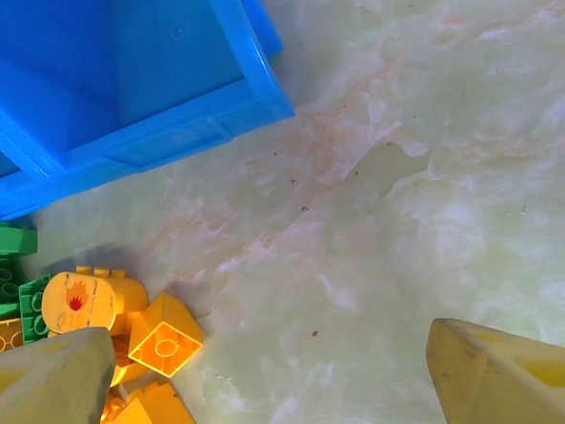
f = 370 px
If this photo were printed and then turned round through a full circle, which side would the green lego at pixel [3, 240] be on, right or left?

left

Suppose the hollow orange-yellow cube brick at pixel [166, 333] is pushed on its right side, camera view. Does it slide toward the green lego at pixel [3, 240]?

yes

Viewed upside down, would the green lego at pixel [3, 240] look lower in the photo than the hollow orange-yellow cube brick at pixel [166, 333]?

yes

Measuring distance in pixels from the image's bottom edge, which of the hollow orange-yellow cube brick at pixel [166, 333] or the green lego at pixel [3, 240] is closer?

the hollow orange-yellow cube brick

If the gripper swept sideways toward the hollow orange-yellow cube brick at pixel [166, 333], which of its sides, right or left, would the gripper reach last, as seen from the camera?

left

